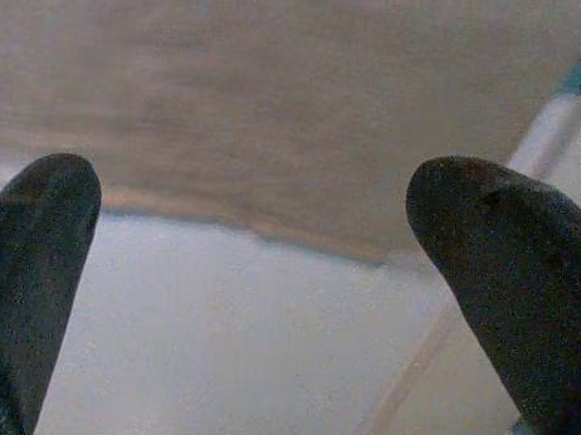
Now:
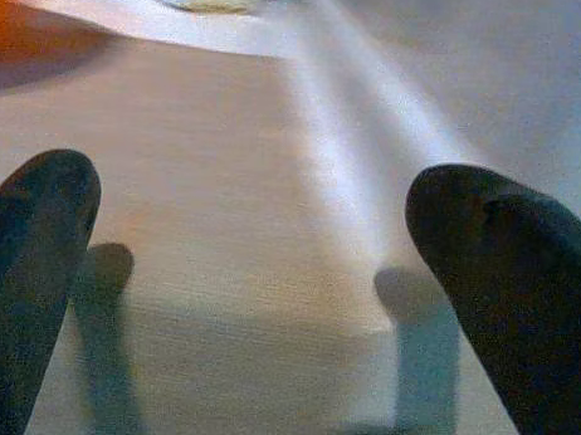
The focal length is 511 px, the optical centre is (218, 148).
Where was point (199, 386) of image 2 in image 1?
[486, 39]
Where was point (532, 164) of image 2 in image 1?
out of view
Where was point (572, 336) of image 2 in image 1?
on the gripper
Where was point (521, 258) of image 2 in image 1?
on the gripper
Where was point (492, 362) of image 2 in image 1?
on the gripper
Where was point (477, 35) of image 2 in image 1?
out of view
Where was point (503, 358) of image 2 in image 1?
on the gripper
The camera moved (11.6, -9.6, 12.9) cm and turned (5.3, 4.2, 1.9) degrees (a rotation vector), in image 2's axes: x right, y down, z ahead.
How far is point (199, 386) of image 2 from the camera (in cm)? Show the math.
Same point in image 1: (486, 39)
Lens distortion: small
Corrected for the turn = (486, 39) rotated by (-5.3, -4.2, -1.9) degrees = (433, 83)
Disparity in y = 83 - 386 = -303 px
Pixels from centre = 83 - 148 = -65 px
Depth = (focal length * move down - pixels from centre * move ahead) / disparity = (511 * (-9.6) - (-65) * 12.9) / (-303) = (-4905.6 - (-838.5)) / (-303) = -4067.1 / (-303) = 13.4 cm
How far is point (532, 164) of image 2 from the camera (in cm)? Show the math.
Same point in image 1: out of view, so can't triangulate
Depth ≈ 12.0 cm
